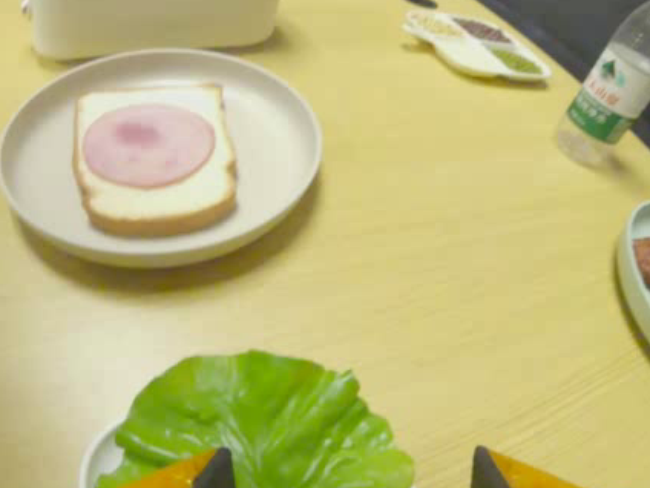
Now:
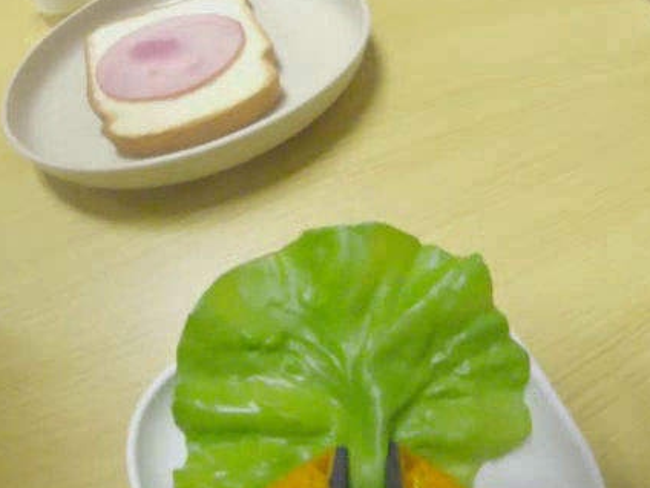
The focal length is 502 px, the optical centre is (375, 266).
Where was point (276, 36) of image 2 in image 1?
[241, 149]
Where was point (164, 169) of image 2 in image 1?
[129, 255]
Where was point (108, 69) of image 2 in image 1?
[93, 143]
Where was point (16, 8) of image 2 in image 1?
[12, 30]
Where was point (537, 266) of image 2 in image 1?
[405, 382]
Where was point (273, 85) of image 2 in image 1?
[230, 198]
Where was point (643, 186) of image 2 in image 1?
[505, 327]
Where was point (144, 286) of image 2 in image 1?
[101, 346]
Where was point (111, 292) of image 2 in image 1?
[69, 347]
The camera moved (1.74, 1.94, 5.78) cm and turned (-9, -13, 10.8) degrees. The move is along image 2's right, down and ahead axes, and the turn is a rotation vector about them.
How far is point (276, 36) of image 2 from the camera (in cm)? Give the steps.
In image 1: (241, 149)
Lens distortion: too large to triangulate
Depth ≈ 24.9 cm
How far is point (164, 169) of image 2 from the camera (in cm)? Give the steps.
In image 1: (129, 255)
Lens distortion: too large to triangulate
Depth ≈ 18.0 cm
